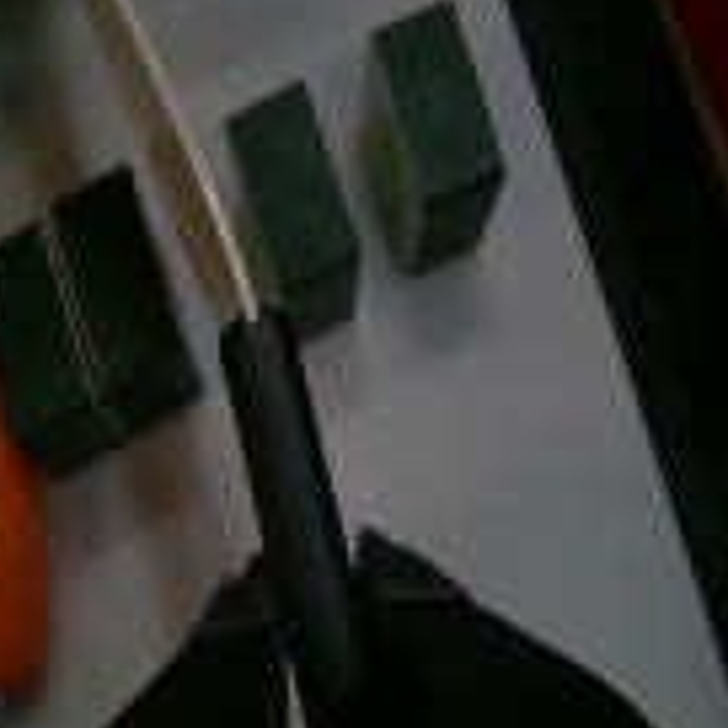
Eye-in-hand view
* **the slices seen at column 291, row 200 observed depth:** 8.5 inches
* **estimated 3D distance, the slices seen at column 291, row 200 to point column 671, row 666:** 5.6 inches
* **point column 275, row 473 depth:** 4.7 inches
